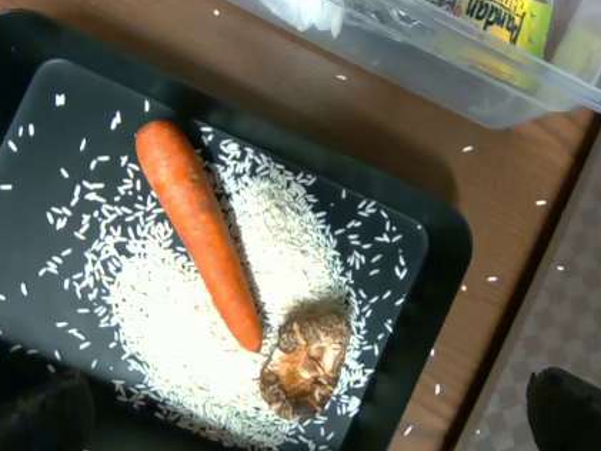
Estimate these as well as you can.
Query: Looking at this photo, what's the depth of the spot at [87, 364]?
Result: 10.4 inches.
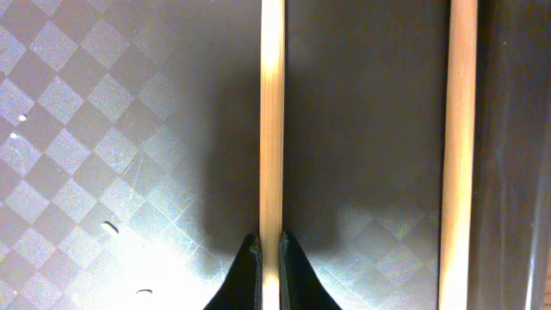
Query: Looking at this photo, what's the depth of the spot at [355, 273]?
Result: 4.0 inches.
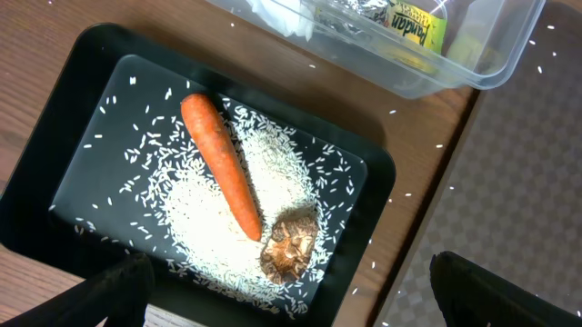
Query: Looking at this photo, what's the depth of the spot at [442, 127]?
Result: 11.4 inches.
